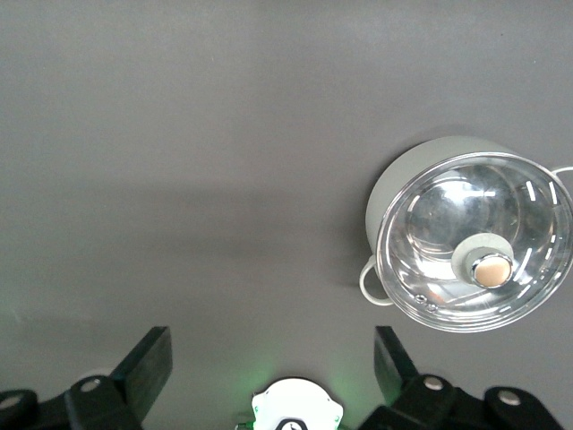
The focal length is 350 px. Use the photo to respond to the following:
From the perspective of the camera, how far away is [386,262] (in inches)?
18.00

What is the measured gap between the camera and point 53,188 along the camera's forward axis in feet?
1.997

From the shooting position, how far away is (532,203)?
1.514 feet

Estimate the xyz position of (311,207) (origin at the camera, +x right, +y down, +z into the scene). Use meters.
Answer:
(0.037, -0.015, 0.574)

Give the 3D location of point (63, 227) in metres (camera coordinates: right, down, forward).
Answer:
(-0.417, 0.022, 0.634)

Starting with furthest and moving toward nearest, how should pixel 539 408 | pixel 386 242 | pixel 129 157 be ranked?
pixel 129 157 → pixel 386 242 → pixel 539 408

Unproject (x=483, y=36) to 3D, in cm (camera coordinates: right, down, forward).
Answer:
(26.4, -24.5, 46.7)

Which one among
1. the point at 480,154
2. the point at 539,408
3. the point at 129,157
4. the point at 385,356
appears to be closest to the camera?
the point at 539,408

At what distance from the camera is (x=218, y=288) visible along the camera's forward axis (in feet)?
2.119

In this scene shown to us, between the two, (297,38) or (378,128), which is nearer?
(297,38)

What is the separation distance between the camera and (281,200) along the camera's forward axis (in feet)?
1.887

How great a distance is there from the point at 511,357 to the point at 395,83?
1.776 feet

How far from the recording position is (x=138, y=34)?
0.508m

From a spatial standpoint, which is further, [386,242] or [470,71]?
[470,71]

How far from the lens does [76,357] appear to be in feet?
2.432

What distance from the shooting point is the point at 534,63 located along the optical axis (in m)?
0.471

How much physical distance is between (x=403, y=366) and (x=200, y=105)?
19.92 inches

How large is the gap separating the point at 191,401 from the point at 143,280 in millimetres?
306

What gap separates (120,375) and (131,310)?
2.088ft

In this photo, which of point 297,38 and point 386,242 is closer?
point 386,242

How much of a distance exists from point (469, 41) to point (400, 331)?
1.590 ft

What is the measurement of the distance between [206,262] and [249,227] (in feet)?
0.352

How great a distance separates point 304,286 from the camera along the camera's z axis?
0.627 metres
